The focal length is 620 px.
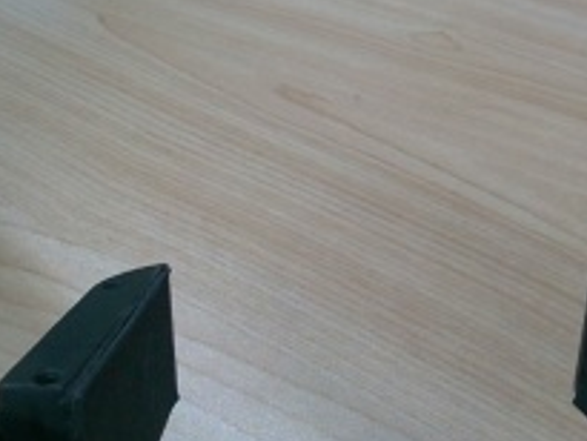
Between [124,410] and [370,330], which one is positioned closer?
[124,410]

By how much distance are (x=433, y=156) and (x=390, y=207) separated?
0.028 metres

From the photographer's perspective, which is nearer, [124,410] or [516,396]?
[124,410]

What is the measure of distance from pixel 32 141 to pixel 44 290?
0.214ft

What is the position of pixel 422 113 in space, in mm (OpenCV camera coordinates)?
(46, -38, 224)

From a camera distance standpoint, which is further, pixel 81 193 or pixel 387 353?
pixel 81 193

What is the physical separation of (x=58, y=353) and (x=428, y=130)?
0.169 metres

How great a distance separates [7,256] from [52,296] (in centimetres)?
2.3

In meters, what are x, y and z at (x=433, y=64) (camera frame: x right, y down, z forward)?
(0.054, -0.060, 0.242)

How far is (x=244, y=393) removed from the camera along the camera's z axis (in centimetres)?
15.9

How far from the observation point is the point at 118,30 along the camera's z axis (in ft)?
0.869

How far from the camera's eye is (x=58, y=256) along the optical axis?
19.1 centimetres

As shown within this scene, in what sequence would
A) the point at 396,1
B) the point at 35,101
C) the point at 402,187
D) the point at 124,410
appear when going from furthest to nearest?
the point at 396,1 → the point at 35,101 → the point at 402,187 → the point at 124,410

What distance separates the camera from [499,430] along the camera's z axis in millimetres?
149

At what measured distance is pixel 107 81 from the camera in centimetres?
24.3

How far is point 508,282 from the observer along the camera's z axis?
176 mm

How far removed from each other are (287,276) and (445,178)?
2.49 inches

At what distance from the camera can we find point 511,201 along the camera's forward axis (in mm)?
196

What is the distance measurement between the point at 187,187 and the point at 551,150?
0.123 m

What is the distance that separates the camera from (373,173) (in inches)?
8.12

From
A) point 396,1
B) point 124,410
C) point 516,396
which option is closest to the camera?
point 124,410

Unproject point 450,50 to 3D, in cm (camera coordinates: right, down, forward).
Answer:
(6.2, -6.7, 24.6)

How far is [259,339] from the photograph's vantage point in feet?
0.554
